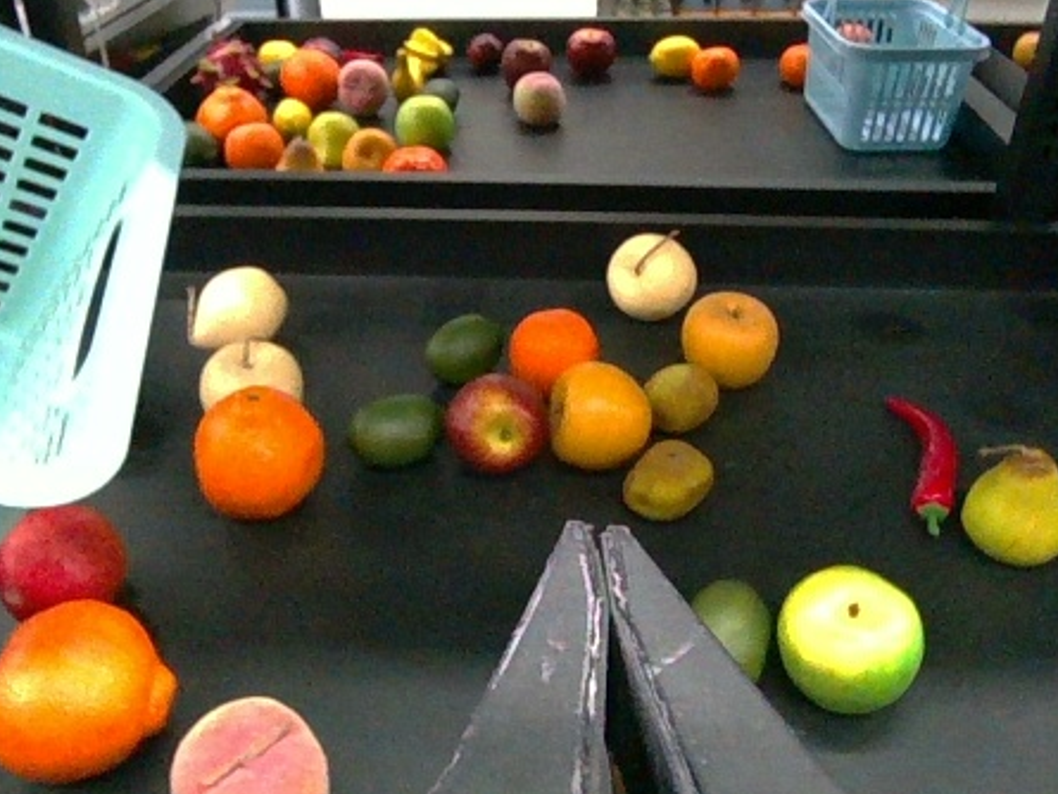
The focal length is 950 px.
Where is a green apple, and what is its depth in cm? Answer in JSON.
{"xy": [847, 626], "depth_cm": 56.0}
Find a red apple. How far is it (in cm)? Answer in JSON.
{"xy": [498, 417], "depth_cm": 73.9}
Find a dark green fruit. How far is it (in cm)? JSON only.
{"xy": [393, 431], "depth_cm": 75.5}
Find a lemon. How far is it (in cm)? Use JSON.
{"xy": [671, 55], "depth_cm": 187.2}
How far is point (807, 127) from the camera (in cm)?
162.3
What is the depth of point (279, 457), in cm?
68.0
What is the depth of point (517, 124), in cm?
164.3
